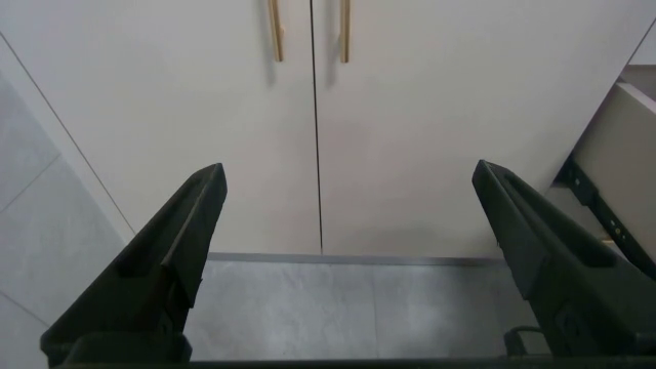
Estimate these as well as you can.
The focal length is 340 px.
The distance separating the point at (109,90) and the closed cabinet doors at (411,122) is roughly 448mm.
Looking through the camera, the closed cabinet doors at (411,122) are about 505mm away.
Seen from the camera, the point at (8,306) lies at a depth of 488mm.
The point at (438,228) sits 684mm from the camera.
The photo places the point at (647,30) at a depth of 403mm.
Along the camera's viewing axis, the point at (395,36) is 413mm out.
